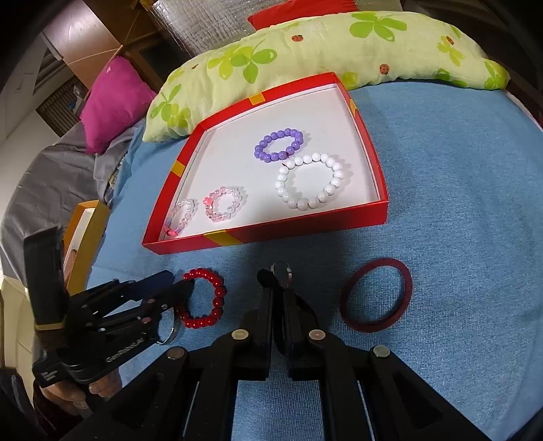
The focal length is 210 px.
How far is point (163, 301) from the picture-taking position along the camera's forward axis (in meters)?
0.159

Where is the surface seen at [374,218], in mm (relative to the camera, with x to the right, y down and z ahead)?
(73, -15, 142)

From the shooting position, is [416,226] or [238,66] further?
[238,66]

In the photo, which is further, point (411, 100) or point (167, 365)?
point (411, 100)

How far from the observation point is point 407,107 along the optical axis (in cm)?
19.2

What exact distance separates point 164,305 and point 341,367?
0.156 meters

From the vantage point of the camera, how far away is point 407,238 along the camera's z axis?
0.437 feet

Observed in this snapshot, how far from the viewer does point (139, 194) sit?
0.389 meters

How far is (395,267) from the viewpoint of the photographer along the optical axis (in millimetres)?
126

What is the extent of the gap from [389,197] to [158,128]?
1.530ft

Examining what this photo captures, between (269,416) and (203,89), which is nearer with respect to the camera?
(269,416)

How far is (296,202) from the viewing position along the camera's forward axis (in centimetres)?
18.2

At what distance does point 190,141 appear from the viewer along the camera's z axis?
1.056 feet

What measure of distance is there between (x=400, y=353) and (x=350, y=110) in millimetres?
254

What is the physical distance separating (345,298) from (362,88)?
31.6cm

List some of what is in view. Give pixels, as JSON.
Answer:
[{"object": "small ring", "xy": [282, 271]}]

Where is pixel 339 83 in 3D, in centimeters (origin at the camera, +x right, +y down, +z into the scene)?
(9.0, -21.9, 22.2)

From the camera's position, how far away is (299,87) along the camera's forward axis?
272mm
